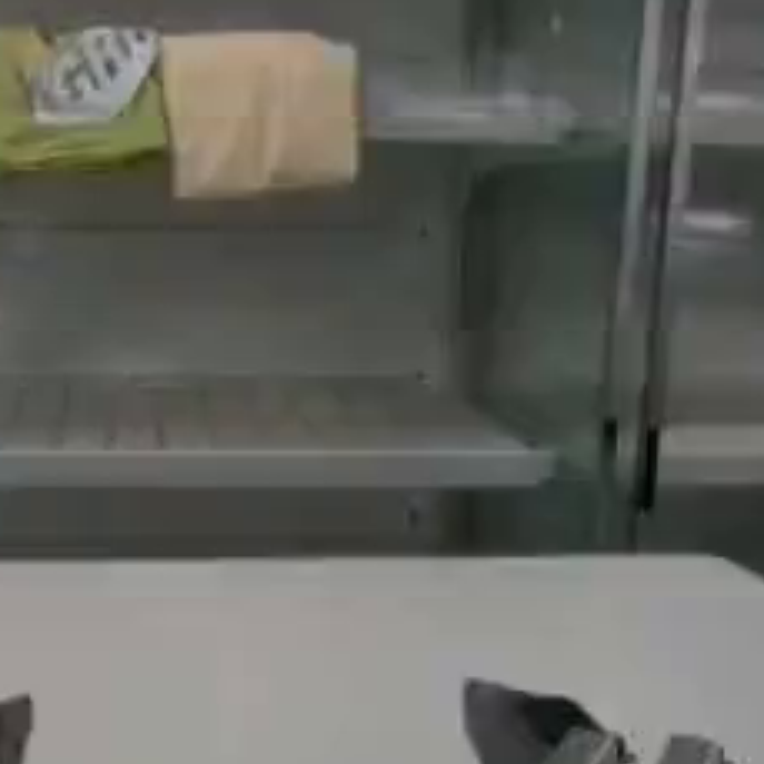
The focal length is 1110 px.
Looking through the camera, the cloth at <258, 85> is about 110 cm away.
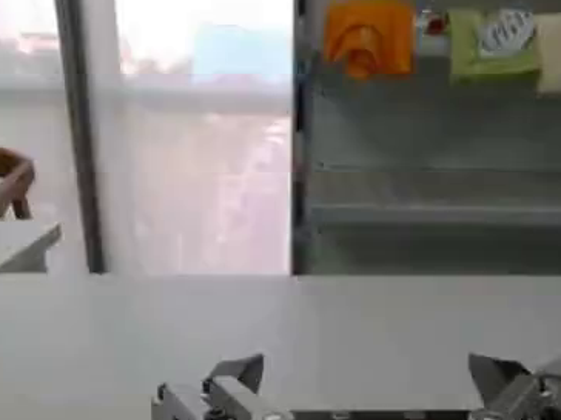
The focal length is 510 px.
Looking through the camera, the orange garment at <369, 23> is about 102 cm away.
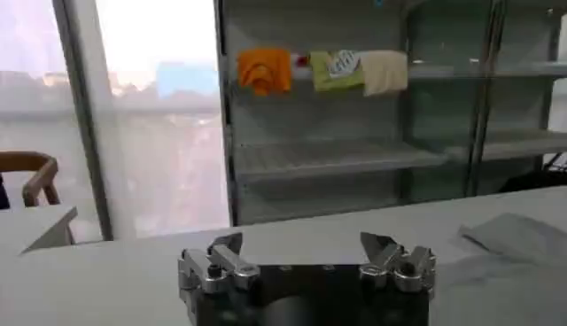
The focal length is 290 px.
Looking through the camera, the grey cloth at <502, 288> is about 37 cm away.
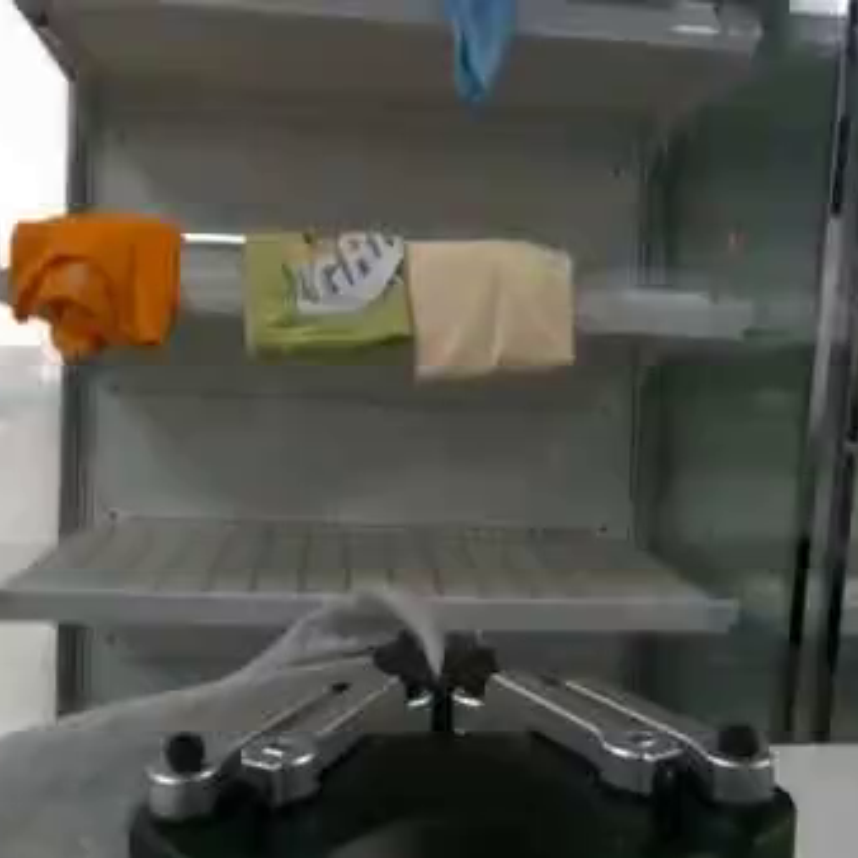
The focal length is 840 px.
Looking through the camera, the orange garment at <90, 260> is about 92 cm away.
